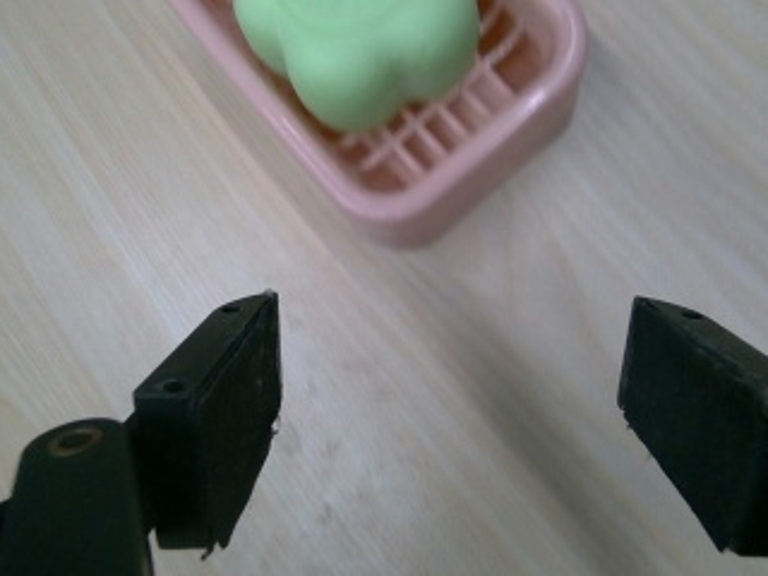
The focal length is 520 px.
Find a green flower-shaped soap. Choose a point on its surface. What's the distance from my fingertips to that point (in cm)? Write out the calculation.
Where the fingertips would meet: pixel (441, 318), depth ≈ 11.2 cm
Green flower-shaped soap: pixel (370, 54), depth ≈ 12.6 cm
Forward = object depth − fingertip depth = 12.6 − 11.2 = 1.4 cm
Right of the fingertips ≈ -1.6 cm
Down from the fingertips ≈ -6.3 cm
Total distance = √(forward² + right² + down²) = √(1.4² + (-1.6)² + (-6.3)²) = 6.6 cm
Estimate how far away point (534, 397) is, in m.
0.162
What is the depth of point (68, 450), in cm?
6.3
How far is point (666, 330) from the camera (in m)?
0.085
